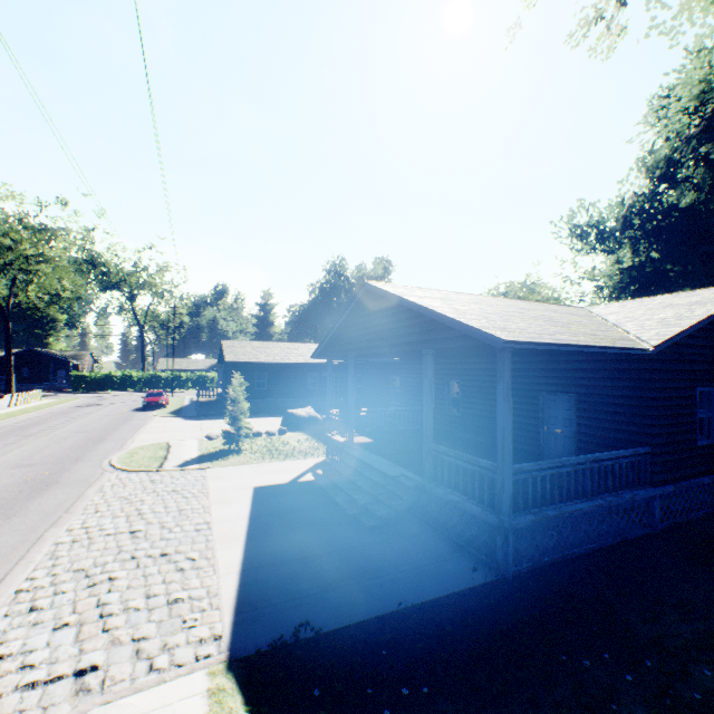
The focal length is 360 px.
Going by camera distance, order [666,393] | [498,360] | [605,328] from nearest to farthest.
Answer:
[498,360] → [666,393] → [605,328]

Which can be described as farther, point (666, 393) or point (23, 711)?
point (666, 393)

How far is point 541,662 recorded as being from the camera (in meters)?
4.87

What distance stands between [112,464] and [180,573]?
31.9ft

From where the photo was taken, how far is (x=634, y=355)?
30.6ft

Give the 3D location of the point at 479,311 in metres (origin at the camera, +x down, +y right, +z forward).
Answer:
(-1.14, 3.07, 8.97)

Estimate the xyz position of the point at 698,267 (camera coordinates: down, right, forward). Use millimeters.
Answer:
(-4996, 19022, 19859)

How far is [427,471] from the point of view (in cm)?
910

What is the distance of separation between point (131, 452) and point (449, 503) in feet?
47.5

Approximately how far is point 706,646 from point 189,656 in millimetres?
7271

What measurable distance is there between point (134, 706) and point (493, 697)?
4.20 meters

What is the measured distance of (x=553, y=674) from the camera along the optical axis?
4672 mm

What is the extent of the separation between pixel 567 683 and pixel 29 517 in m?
12.1

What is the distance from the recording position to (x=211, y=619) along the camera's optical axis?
5598 mm

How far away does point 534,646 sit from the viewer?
514 cm

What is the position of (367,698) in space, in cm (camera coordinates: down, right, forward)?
(412, 13, 430)

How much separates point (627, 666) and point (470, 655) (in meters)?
2.08

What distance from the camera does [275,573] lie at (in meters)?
6.88

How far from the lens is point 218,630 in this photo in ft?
17.6

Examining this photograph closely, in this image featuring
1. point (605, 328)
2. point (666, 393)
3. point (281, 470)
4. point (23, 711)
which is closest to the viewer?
point (23, 711)

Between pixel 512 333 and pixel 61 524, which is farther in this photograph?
pixel 61 524

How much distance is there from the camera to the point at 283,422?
23.0 m

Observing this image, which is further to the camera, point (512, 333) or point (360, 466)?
point (360, 466)
